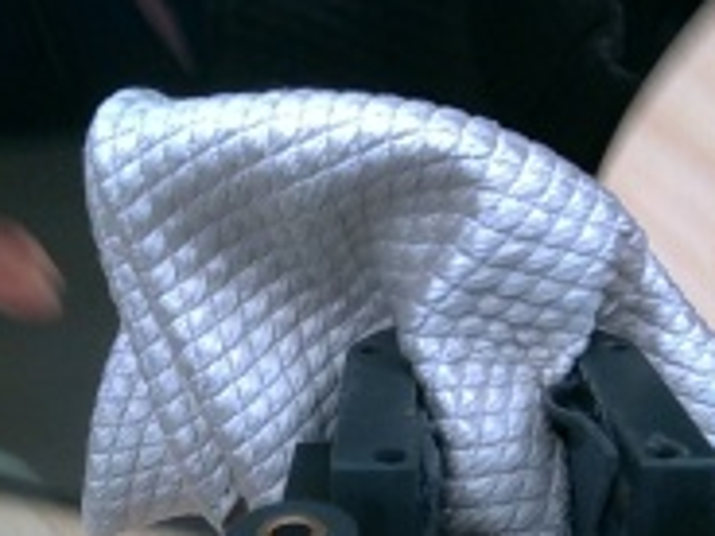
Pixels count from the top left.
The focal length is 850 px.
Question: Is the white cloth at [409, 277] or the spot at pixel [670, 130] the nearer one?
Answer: white cloth at [409, 277]

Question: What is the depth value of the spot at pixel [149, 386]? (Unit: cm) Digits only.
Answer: 9.7

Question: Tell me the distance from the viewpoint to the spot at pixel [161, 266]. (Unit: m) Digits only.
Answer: 0.092

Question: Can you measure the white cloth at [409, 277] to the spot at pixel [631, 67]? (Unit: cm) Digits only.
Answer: 4.9

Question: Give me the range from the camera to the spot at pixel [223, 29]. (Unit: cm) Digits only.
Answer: 11.8

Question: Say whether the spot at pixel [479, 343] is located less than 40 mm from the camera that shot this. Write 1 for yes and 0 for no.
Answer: 0

